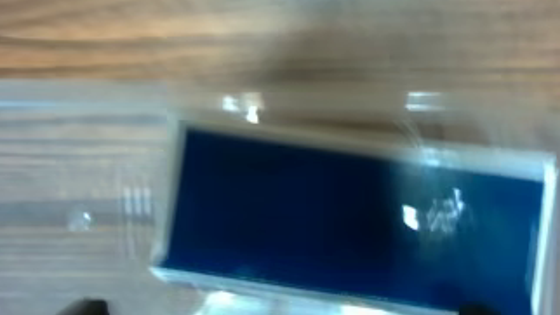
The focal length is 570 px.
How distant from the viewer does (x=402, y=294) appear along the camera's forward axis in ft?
0.392

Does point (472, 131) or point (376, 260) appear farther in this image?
point (472, 131)

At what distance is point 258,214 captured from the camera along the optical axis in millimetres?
121

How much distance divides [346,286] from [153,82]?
0.137 m

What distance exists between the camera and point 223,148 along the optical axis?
4.82 inches

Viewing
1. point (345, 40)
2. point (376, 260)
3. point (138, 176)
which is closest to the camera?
point (376, 260)

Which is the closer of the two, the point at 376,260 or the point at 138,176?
the point at 376,260

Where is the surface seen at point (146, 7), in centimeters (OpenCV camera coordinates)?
(-5.3, -5.9, 22.0)

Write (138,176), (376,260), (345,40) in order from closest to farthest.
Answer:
(376,260), (345,40), (138,176)

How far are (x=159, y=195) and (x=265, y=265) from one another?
0.126 meters

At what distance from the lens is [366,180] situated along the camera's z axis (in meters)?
0.122

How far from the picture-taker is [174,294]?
9.67 inches

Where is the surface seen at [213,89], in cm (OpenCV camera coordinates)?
(-2.7, -2.7, 22.4)

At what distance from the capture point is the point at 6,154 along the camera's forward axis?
0.239 metres

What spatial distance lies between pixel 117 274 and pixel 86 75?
8.6cm

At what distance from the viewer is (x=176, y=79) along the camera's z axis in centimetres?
22.5

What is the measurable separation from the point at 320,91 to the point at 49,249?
0.136 m

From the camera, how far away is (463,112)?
0.217 meters

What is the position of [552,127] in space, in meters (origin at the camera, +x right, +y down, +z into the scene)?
(0.103, -0.011, 0.215)

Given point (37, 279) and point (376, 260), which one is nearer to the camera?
point (376, 260)

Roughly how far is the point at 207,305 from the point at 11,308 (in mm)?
90

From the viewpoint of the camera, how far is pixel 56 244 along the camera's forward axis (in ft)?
0.807
